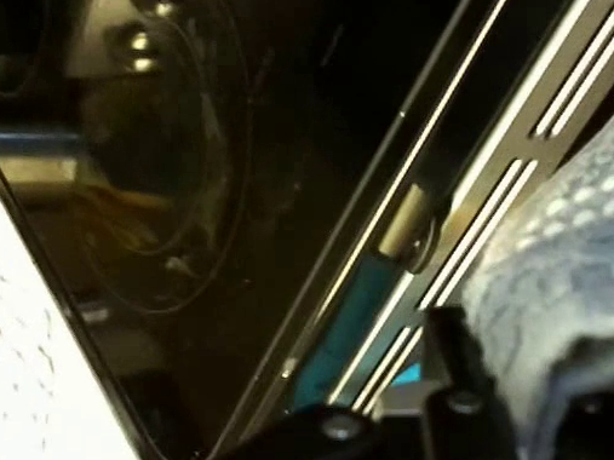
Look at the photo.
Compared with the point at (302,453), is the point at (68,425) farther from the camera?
Yes
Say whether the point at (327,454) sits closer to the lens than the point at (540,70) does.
Yes
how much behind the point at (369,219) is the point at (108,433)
About 18.1 cm.
